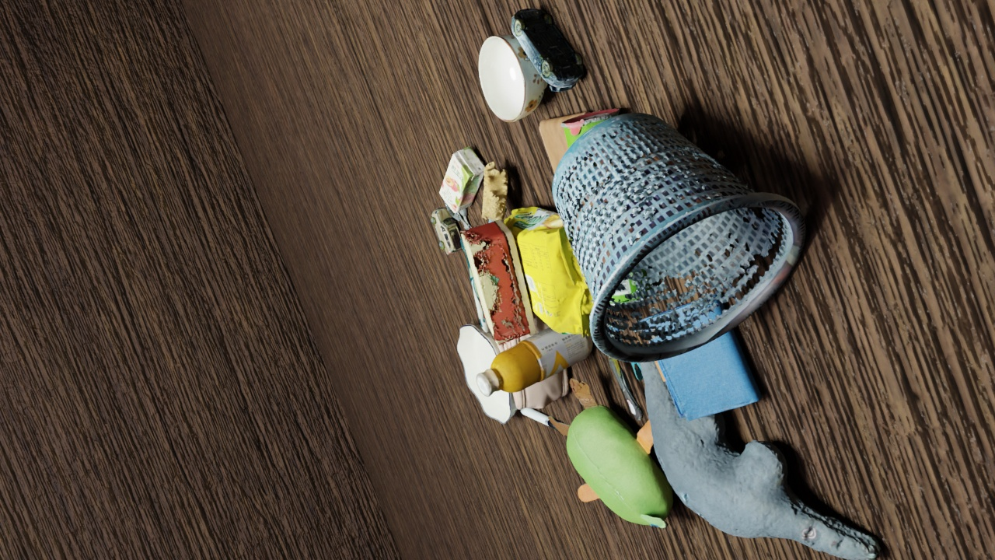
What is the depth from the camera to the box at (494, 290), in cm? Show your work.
Edges: (483, 224), (513, 341)
True size parallel to the image plane: about 17.6 cm
Apparent size = sqrt((513 - 483)^2 + (341 - 224)^2) = 121 px
Focal length: about 710 px
Depth = focal length * true size / apparent size = 710 * 17.6 / 121 = 103.3 cm
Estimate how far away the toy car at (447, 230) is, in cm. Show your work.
Edges: (439, 208), (455, 252)
True size parallel to the image plane: about 8.9 cm
Apparent size = sqrt((455 - 439)^2 + (252 - 208)^2) = 47 px
Depth = focal length * true size / apparent size = 710 * 8.9 / 47 = 134.4 cm
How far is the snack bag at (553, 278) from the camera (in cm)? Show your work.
Edges: (530, 206), (571, 334)
True size parallel to the image plane: about 18.9 cm
Apparent size = sqrt((571 - 530)^2 + (334 - 206)^2) = 134 px
Depth = focal length * true size / apparent size = 710 * 18.9 / 134 = 100.1 cm
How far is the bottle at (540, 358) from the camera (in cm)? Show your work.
Edges: (480, 392), (588, 338)
True size parallel to the image plane: about 18.2 cm
Apparent size = sqrt((588 - 480)^2 + (392 - 338)^2) = 121 px
Depth = focal length * true size / apparent size = 710 * 18.2 / 121 = 106.8 cm
